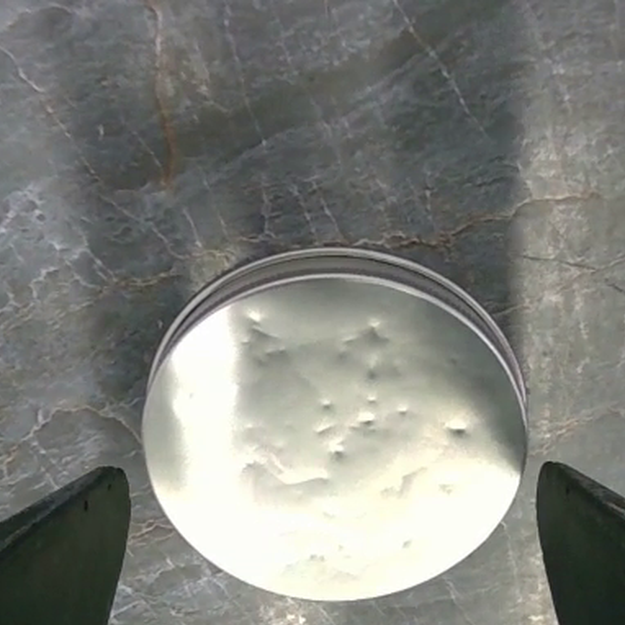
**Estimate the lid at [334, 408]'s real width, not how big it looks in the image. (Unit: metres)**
~0.078 metres.

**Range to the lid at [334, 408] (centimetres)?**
~14.0 centimetres.

